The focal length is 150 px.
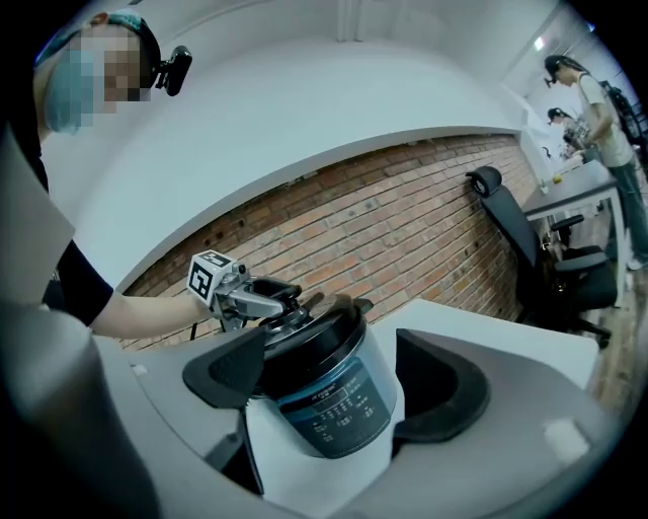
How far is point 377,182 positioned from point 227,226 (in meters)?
0.71

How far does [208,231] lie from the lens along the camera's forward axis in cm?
60.6

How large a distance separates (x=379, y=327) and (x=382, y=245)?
32.7cm

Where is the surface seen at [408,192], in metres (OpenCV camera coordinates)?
(0.389, -0.300, 0.642)

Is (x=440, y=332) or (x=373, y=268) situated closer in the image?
(x=440, y=332)

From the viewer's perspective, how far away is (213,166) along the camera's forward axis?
49.4cm

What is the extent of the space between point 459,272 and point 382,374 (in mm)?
713

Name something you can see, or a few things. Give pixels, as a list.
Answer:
- rice cooker (330, 405)

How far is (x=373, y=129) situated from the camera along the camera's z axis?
51.9 centimetres

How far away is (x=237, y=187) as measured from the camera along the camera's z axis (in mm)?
485

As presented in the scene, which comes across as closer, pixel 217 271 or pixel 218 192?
pixel 217 271

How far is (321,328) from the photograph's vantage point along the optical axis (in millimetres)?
175

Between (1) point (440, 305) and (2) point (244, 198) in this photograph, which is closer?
(1) point (440, 305)

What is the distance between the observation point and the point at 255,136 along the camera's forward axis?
0.51 meters

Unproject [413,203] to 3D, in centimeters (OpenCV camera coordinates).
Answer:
(40.8, -24.4, 63.7)

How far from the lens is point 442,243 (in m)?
0.62

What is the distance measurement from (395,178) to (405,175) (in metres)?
0.07

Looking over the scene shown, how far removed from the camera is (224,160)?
0.50 m
